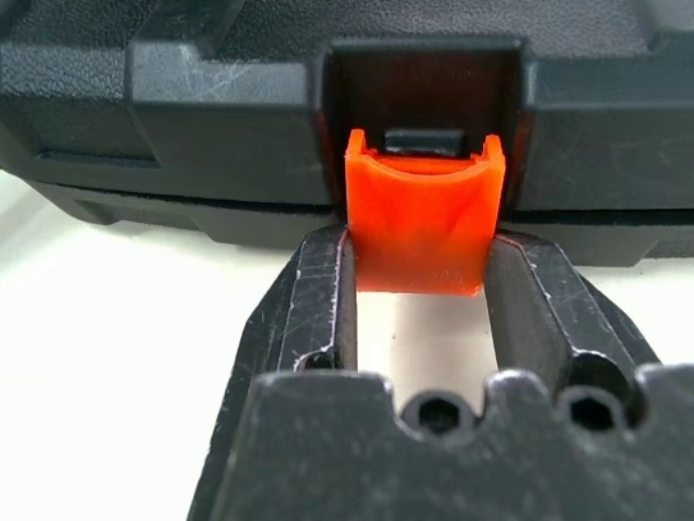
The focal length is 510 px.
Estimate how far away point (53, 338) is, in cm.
13.3
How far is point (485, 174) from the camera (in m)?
0.083
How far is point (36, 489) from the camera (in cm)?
11.2
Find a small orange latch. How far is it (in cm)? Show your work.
Pixel: (421, 213)
Endpoints: (348, 209), (496, 216)
Size in the image = sqrt((496 - 348)^2 + (216 - 209)^2) = 148 px
Actual size ≈ 2.6 cm
Depth = focal length * actual size / size in the image = 510 * 2.6 / 148 = 9.0 cm
